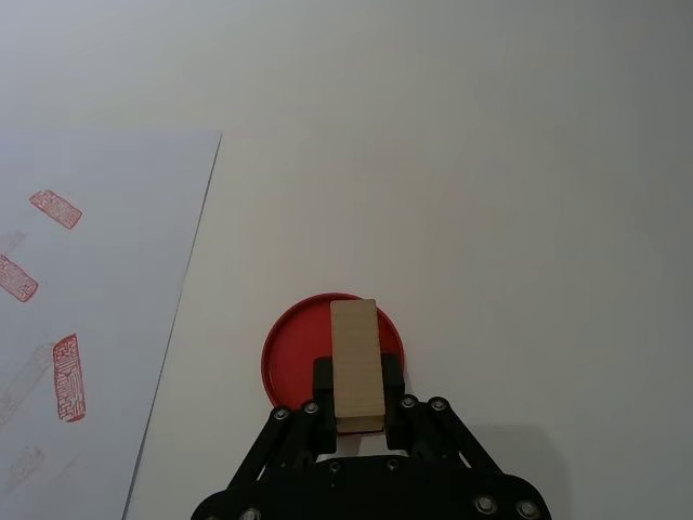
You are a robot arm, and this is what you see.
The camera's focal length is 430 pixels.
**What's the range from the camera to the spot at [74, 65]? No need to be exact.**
12 inches

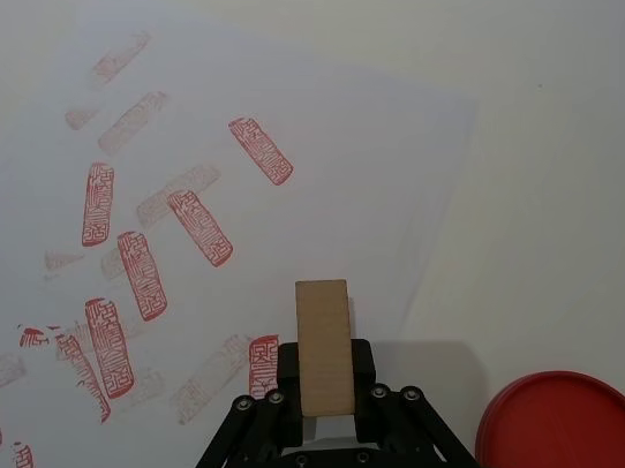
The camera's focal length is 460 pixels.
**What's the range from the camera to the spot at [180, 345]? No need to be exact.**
7 inches

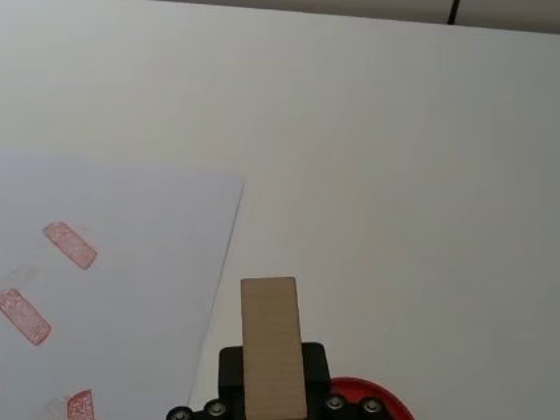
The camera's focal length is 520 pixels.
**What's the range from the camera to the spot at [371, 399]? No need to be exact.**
6 inches

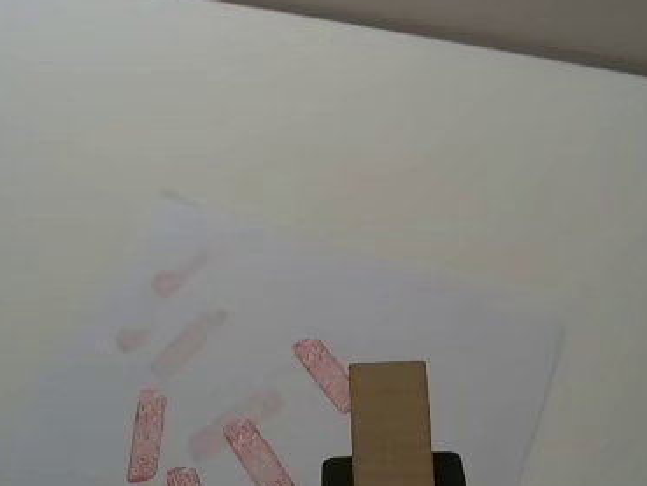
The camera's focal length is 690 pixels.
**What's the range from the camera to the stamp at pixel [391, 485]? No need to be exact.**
6 inches

